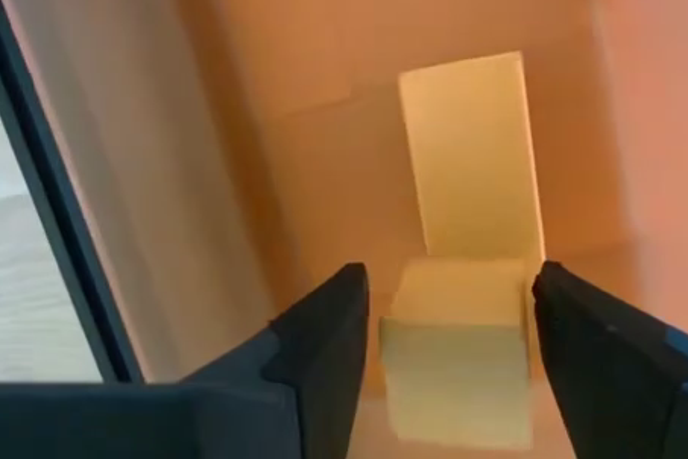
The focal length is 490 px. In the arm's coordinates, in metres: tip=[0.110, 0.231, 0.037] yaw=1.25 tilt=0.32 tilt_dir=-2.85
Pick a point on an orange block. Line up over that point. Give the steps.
Orange block: at (454, 360)
Spot straight below the gripper: (447, 292)
Offset right in the picture ≈ 0.003 m
Offset up in the picture ≈ -0.012 m
Picture right, in the arm's axes = (cos(yaw), sin(yaw)) = (cos(1.25), sin(1.25)) = (0.315, 0.949)
Picture up, in the arm's axes = (-sin(yaw), cos(yaw)) = (-0.949, 0.315)
Move = offset right * picture right + offset up * picture up = 0.003 * (0.315, 0.949) + (-0.012) * (-0.949, 0.315) = (0.012, -0.001) m
New position = tip + move = (0.110, 0.231) + (0.012, -0.001) = (0.122, 0.230) m
Length of the move = sqrt(0.012^2 + (-0.001)^2) = 0.012 m
Lined up already (within 0.02 m)? 0.012 < 0.02, so yes
